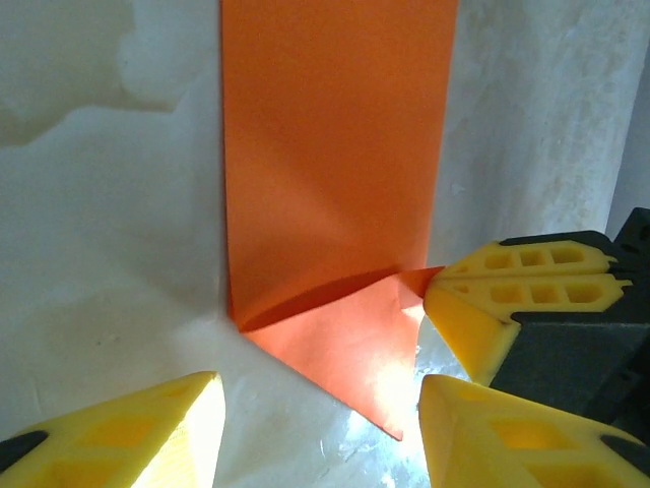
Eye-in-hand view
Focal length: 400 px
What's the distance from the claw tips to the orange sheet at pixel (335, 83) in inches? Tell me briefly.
Estimated at 3.2 inches.
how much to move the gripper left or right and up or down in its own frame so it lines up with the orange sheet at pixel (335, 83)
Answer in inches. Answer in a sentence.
Move the gripper 0.1 inches right and 2.5 inches up.
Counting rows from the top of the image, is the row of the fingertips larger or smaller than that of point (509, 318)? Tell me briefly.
The row number is larger for the fingertips.
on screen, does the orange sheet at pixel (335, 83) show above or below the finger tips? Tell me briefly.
The orange sheet at pixel (335, 83) appears above the finger tips in the photo.
